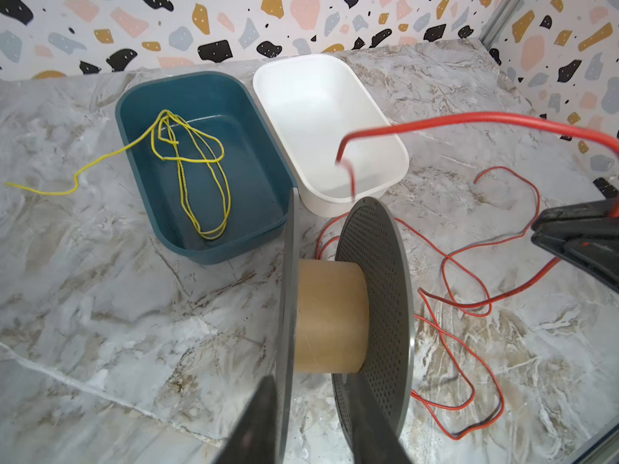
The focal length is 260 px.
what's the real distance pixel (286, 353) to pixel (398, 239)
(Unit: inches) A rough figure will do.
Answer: They're about 3 inches apart.
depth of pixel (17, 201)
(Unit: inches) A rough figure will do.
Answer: 13 inches.
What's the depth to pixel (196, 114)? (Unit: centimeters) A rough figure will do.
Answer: Around 41 centimeters.
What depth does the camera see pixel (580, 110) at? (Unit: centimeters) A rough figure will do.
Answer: It's 56 centimeters away.
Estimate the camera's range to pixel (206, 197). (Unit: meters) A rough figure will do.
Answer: About 0.36 meters from the camera.
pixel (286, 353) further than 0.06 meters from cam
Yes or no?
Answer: Yes.
